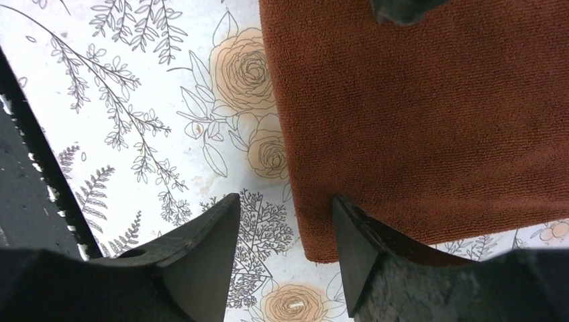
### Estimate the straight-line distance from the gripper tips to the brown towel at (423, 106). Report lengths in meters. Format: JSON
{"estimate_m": 0.078}

